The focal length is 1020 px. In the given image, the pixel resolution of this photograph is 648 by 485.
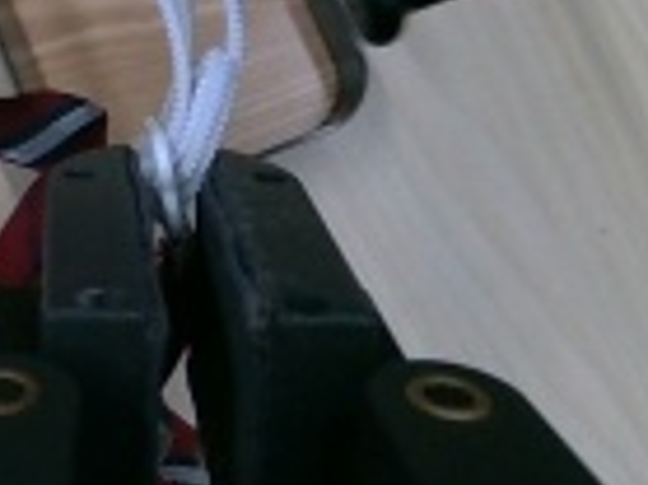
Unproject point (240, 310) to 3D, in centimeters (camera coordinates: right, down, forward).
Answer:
(-0.7, 0.5, 8.1)

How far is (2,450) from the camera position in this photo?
0.06 metres

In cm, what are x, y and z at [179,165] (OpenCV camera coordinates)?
(-1.4, -0.7, 9.5)

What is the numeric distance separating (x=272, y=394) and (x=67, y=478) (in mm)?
19

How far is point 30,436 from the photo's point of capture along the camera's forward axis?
0.06 meters

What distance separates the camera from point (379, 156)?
0.34 metres

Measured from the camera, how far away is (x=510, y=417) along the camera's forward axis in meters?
0.07

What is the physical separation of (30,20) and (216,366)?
23.9cm

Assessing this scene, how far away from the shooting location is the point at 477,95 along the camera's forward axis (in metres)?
0.35

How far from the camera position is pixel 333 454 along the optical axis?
0.08 meters

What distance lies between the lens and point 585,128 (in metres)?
0.36

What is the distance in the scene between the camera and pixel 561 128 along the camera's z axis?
14.10 inches

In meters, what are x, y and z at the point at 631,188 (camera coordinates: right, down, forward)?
(0.096, -0.019, 0.364)

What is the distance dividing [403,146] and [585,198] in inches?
2.43

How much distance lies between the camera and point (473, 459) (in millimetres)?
68
